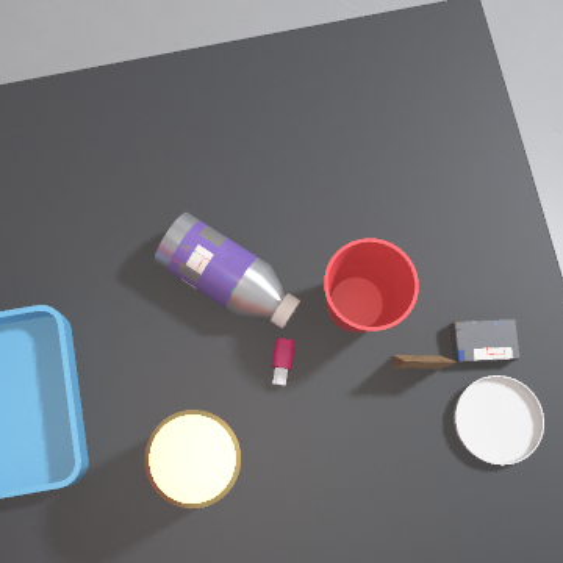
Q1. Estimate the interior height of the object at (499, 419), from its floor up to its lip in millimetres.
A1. 9

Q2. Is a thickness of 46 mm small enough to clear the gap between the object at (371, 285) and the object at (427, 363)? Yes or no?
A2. No.

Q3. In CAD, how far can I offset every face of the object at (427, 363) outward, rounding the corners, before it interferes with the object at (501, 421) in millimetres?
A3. 26

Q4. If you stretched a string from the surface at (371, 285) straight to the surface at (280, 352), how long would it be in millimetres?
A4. 108

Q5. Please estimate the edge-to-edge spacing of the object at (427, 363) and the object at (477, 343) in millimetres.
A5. 11

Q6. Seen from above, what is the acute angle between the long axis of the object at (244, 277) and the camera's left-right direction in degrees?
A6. 33

